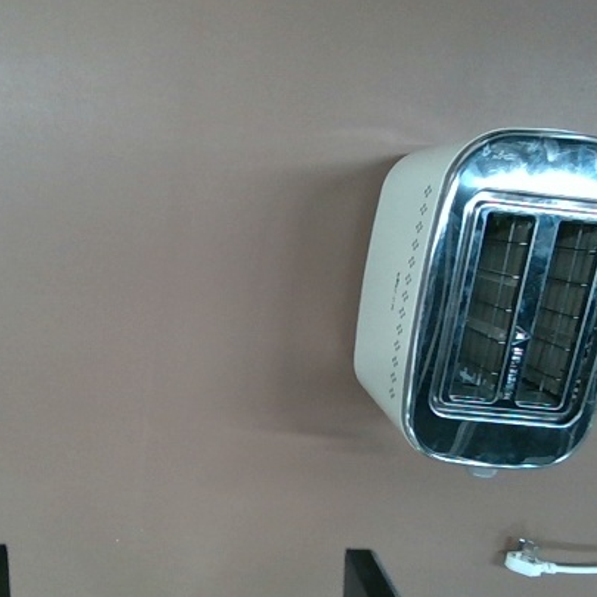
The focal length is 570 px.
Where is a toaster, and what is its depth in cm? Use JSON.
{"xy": [512, 232], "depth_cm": 41.6}
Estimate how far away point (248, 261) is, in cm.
57.7
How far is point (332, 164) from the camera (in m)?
0.556
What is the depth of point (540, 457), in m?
0.440
